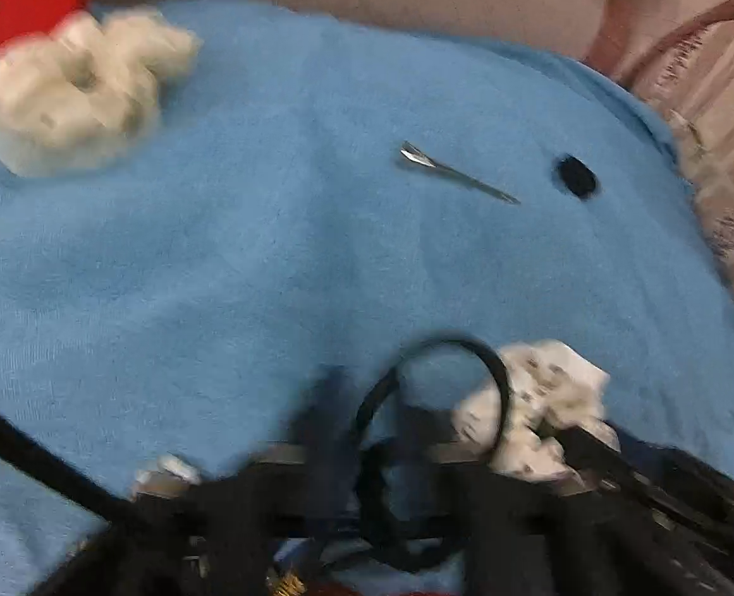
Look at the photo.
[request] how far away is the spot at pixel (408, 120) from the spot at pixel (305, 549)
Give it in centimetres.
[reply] about 22.8 cm
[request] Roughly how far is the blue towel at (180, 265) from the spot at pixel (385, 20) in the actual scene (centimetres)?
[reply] about 31.4 cm
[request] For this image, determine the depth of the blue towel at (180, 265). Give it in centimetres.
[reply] about 13.6 cm
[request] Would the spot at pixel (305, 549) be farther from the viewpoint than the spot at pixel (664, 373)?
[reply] no
